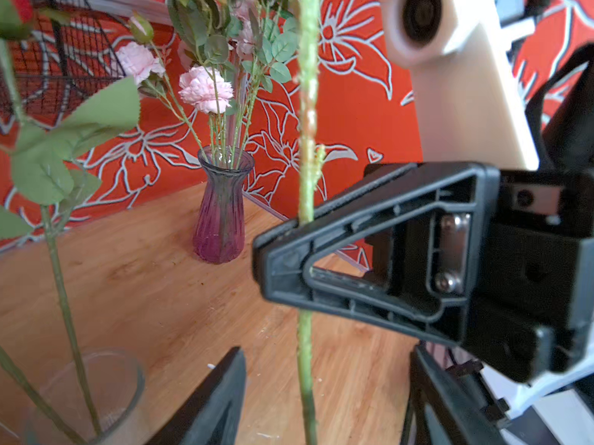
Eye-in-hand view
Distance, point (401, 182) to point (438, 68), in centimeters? Roughly 5.4 cm in a straight line.
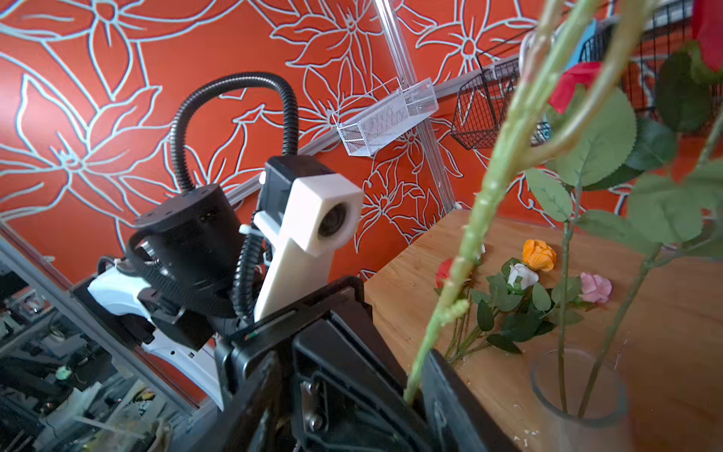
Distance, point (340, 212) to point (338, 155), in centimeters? Roughly 68.3 cm in a straight line.
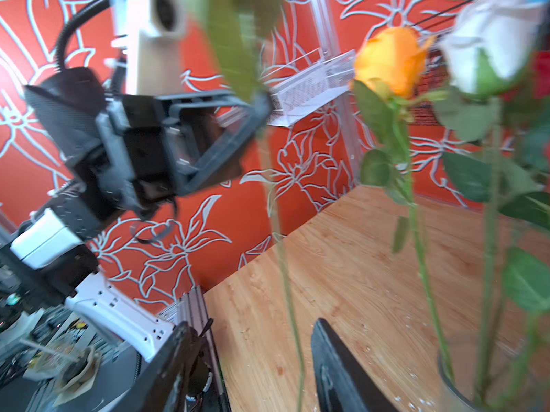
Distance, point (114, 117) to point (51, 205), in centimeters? Roughly 20.0 cm in a straight line.
